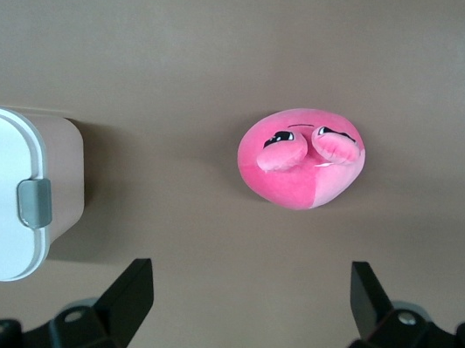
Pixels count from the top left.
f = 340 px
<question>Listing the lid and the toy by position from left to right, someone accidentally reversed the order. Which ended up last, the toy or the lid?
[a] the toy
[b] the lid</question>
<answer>b</answer>
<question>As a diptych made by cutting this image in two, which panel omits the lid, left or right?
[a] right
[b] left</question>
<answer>a</answer>
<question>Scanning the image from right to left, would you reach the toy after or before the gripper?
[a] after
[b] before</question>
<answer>b</answer>
